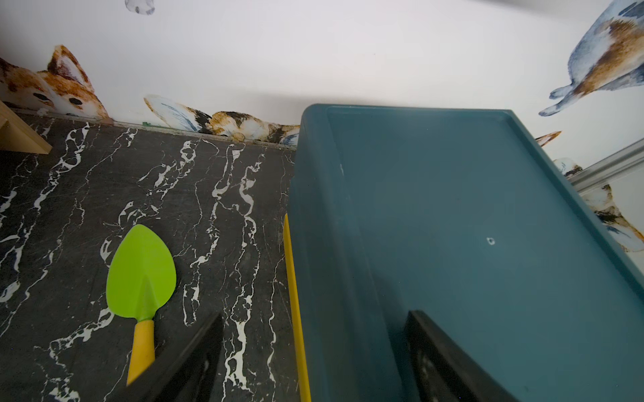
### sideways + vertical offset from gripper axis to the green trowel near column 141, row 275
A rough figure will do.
It's 21 centimeters to the left and 11 centimeters down in the gripper's frame.

